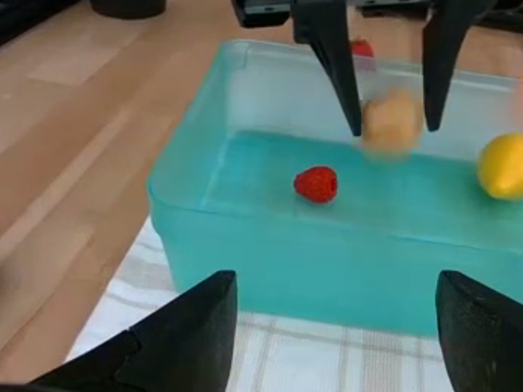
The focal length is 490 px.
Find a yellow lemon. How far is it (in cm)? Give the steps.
Location: (513, 165)
Edges: (511, 133), (511, 200)
Apparent size = 200 - 133 = 67 px
Actual size ≈ 4.5 cm
Distance = focal length · actual size / apparent size = 490 · 4.5 / 67 = 32.9 cm
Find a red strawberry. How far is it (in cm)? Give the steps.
Location: (318, 183)
Edges: (293, 185), (337, 185)
Apparent size = 337 - 293 = 44 px
Actual size ≈ 2.8 cm
Distance = focal length · actual size / apparent size = 490 · 2.8 / 44 = 31.2 cm
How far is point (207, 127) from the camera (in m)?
0.292
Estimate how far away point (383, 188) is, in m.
0.340
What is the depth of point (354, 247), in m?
0.201
